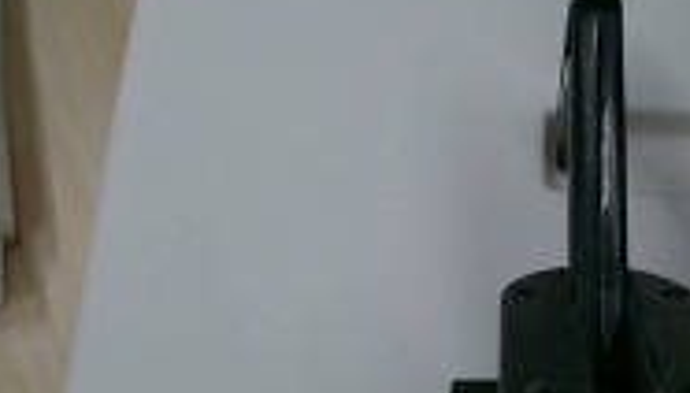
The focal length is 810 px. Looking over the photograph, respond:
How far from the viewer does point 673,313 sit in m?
0.09

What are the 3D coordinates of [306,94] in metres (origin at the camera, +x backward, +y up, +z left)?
(-0.149, 0.018, 0.006)

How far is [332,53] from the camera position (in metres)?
0.15

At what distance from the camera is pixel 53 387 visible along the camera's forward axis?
222 millimetres

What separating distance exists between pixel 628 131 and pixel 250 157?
0.216 ft

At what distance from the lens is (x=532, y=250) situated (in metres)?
0.13

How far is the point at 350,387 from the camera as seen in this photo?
119 millimetres

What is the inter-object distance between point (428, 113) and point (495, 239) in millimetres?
27

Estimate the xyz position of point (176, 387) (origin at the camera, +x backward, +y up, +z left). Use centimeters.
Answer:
(-12.5, -2.9, 2.4)

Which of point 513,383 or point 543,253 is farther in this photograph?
point 543,253

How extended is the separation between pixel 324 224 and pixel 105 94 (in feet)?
0.45

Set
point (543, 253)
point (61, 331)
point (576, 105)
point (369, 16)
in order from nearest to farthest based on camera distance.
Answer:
point (576, 105)
point (543, 253)
point (369, 16)
point (61, 331)

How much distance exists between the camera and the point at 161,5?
0.17 metres

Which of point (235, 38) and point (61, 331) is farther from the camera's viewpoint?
point (61, 331)

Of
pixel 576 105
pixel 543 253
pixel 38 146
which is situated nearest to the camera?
pixel 576 105

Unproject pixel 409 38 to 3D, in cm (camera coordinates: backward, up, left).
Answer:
(-15.2, 2.9, -1.3)

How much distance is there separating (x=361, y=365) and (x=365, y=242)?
0.068ft

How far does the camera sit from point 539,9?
151mm

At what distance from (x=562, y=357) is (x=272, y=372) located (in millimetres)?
55

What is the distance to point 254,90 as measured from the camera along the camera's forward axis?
0.495 feet

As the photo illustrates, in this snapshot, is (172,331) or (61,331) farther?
(61,331)

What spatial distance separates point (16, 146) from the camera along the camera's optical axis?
0.823ft

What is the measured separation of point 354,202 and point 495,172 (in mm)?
24
